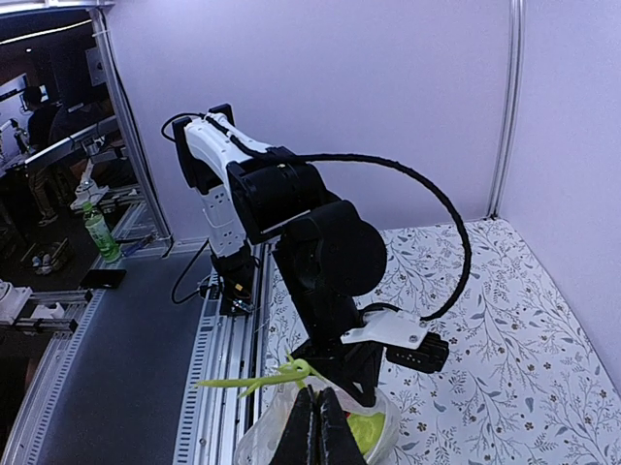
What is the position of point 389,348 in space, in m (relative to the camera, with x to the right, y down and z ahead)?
(0.068, 0.104, 0.273)

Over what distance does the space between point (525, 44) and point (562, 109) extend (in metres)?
0.217

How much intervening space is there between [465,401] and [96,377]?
763 millimetres

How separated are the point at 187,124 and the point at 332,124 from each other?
0.440 meters

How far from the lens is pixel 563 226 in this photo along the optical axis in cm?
63.5

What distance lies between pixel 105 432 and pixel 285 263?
558 millimetres

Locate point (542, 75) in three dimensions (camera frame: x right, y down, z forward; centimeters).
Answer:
(56.4, -37.9, 60.9)

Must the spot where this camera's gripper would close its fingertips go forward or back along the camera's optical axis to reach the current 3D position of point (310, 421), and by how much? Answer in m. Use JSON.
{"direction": "back", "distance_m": 0.021}

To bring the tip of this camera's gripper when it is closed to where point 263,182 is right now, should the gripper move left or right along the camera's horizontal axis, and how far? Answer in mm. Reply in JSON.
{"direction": "left", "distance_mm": 45}

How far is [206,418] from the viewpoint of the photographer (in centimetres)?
51.5

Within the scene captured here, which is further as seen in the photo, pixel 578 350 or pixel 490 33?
pixel 490 33

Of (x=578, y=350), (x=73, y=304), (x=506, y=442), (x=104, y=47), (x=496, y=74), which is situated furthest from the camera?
(x=73, y=304)

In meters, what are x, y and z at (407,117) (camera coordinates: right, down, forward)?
(0.244, -0.290, 0.793)

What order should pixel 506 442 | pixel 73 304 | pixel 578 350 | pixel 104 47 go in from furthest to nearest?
1. pixel 73 304
2. pixel 104 47
3. pixel 578 350
4. pixel 506 442

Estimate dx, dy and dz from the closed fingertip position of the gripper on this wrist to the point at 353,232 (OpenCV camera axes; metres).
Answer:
(0.029, -0.051, 0.149)

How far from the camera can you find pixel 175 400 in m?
0.546

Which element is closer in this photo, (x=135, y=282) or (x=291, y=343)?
(x=291, y=343)

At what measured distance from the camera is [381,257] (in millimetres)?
249

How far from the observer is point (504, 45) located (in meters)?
0.672

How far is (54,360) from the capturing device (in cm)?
61.4

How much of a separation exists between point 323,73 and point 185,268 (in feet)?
2.061

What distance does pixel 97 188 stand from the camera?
1278 millimetres

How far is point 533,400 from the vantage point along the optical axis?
457mm

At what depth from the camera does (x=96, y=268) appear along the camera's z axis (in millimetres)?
895

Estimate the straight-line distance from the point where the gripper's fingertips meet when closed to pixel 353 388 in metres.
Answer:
0.266

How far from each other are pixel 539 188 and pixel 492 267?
247mm

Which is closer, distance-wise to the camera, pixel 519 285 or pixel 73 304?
pixel 519 285
